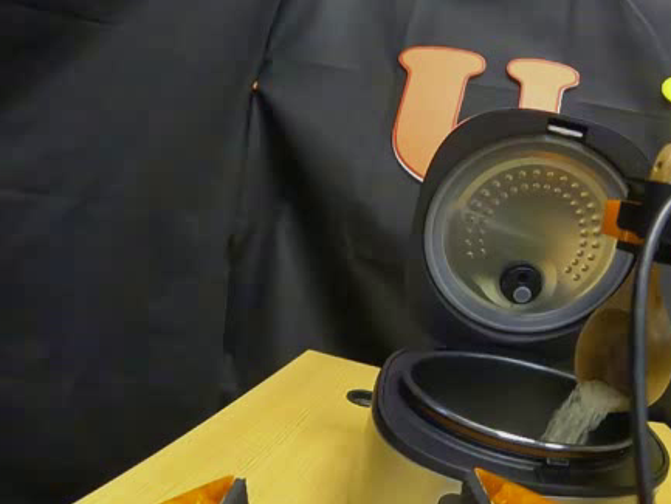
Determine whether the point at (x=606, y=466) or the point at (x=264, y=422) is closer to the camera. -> the point at (x=606, y=466)
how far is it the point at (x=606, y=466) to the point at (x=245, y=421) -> 37.7 cm
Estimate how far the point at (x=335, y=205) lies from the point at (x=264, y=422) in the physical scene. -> 47.5 cm
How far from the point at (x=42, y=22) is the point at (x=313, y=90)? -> 52.4 cm
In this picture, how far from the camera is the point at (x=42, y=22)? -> 61.3 cm
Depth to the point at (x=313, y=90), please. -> 88.8 cm
